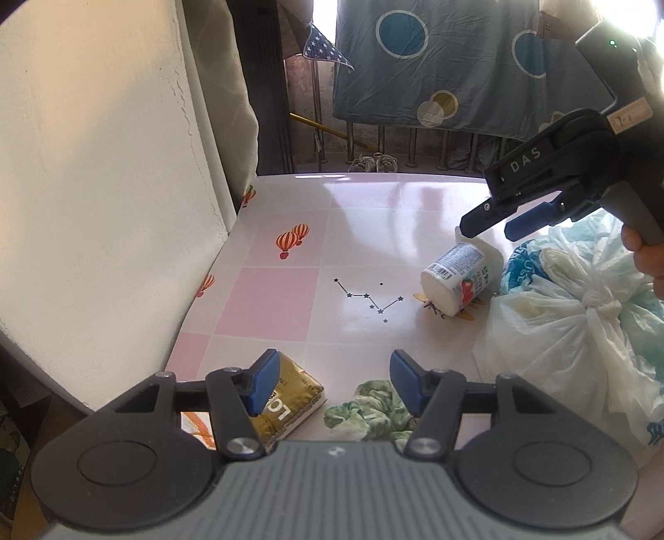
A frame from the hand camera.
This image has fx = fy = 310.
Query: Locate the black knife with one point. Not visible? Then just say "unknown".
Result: unknown
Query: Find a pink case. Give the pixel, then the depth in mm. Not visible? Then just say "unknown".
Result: unknown
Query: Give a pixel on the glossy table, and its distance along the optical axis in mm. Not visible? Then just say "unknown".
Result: (374, 208), 417 millimetres
